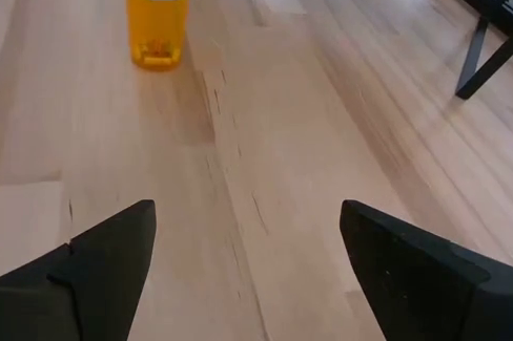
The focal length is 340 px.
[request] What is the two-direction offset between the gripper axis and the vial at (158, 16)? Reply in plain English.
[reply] Aligning the claw with the vial at (158, 16) in the gripper's frame takes 51 mm left and 61 mm up.
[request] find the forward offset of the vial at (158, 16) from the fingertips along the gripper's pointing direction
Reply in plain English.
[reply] The remaining forward travel before the fingers are even with the vial at (158, 16) is 141 mm.
